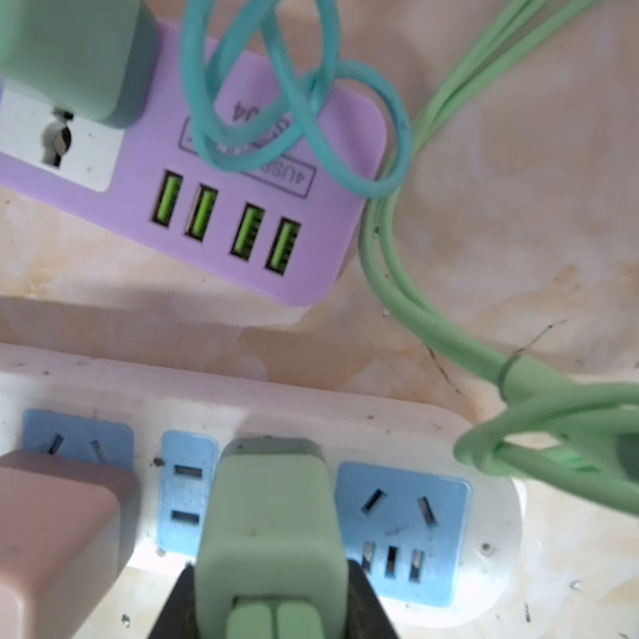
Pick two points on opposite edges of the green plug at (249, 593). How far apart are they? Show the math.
True size ~ 2.5 cm
Edges: (195, 593), (347, 593)
Apparent size = 347 - 195 = 152 px
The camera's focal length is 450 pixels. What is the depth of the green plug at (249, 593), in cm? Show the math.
Depth = focal length * true size / apparent size = 450 * 2.5 / 152 = 7.4 cm
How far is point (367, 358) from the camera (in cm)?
14.0
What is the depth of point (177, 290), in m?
0.15
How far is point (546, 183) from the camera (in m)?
0.13
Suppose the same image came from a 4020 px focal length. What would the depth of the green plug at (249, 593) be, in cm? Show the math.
Depth = focal length * true size / apparent size = 4020 * 2.5 / 152 = 66.1 cm
